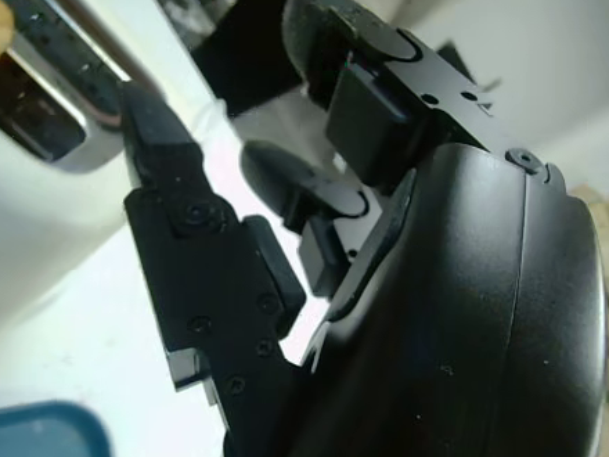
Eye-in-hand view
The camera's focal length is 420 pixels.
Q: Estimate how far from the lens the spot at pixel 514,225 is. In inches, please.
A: Seen from the camera, the spot at pixel 514,225 lies at a depth of 2.8 inches.
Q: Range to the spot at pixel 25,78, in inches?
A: The spot at pixel 25,78 lies at roughly 5.8 inches from the camera.
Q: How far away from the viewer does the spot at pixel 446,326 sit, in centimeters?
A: The range from the camera to the spot at pixel 446,326 is 5.9 centimeters.
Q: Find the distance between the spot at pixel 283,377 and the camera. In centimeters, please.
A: The z-distance from the camera to the spot at pixel 283,377 is 6.9 centimeters.
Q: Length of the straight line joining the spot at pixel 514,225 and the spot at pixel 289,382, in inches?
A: The spot at pixel 514,225 and the spot at pixel 289,382 are 1.8 inches apart.
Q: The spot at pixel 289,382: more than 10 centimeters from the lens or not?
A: no
